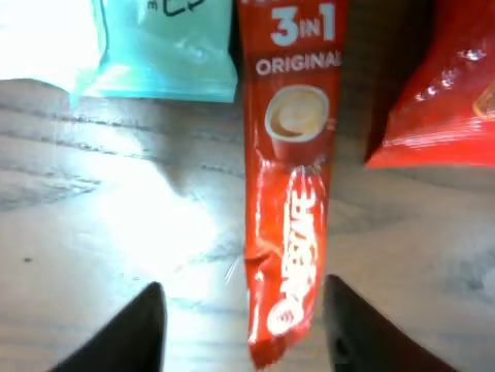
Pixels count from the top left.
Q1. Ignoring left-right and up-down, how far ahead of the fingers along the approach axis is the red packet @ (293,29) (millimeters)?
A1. 17 mm

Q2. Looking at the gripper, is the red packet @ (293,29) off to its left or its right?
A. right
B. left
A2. A

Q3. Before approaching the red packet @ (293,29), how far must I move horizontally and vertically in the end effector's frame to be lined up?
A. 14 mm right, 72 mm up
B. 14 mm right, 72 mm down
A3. A

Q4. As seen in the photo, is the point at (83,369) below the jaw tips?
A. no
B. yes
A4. B

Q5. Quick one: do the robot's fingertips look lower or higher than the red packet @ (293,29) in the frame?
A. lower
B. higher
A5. A

